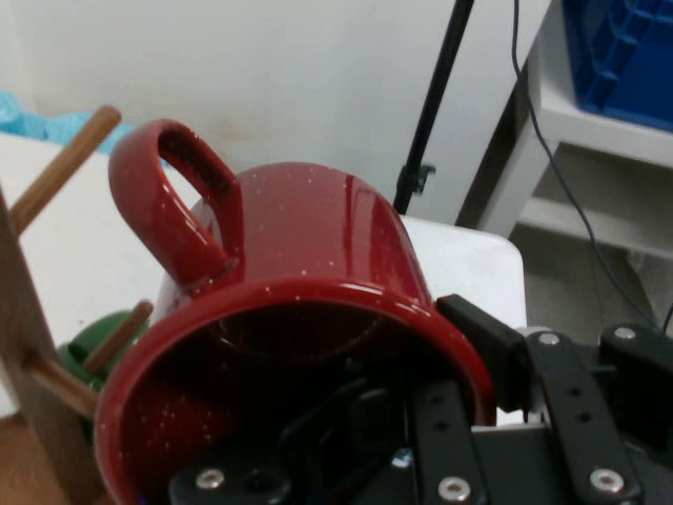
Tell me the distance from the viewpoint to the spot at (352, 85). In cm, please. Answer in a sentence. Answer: The z-distance from the camera to the spot at (352, 85) is 104.6 cm.
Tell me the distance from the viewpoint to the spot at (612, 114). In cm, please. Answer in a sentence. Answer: The z-distance from the camera to the spot at (612, 114) is 99.8 cm.
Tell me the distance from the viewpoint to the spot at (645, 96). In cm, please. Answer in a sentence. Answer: The z-distance from the camera to the spot at (645, 96) is 96.4 cm.
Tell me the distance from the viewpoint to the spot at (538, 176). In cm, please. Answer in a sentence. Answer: The z-distance from the camera to the spot at (538, 176) is 108.9 cm.
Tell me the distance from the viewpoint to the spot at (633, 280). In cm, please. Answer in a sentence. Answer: The z-distance from the camera to the spot at (633, 280) is 141.7 cm.
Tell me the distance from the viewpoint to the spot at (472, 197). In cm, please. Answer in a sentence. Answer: The z-distance from the camera to the spot at (472, 197) is 151.3 cm.
